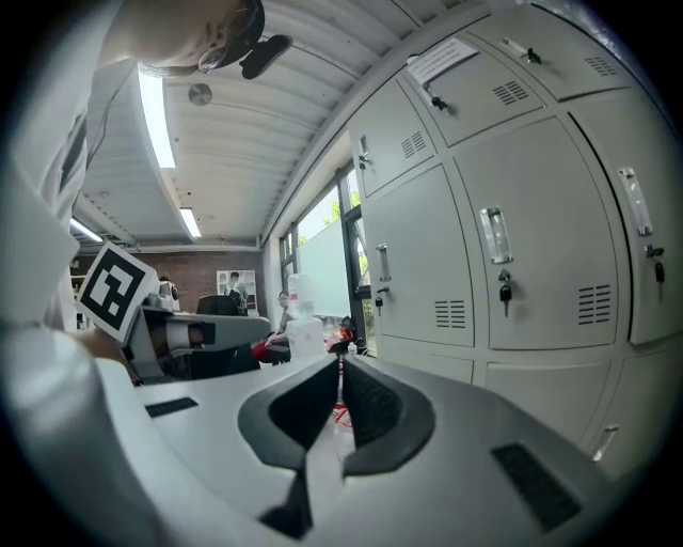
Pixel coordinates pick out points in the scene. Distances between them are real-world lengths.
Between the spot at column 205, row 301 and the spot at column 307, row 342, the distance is 966 mm.
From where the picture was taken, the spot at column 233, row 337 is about 124 mm away.
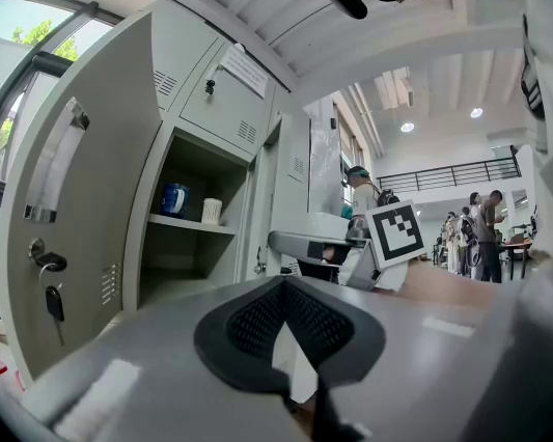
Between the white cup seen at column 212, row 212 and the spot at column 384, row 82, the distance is 5595 mm.
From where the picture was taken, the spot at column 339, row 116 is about 3816 mm away.
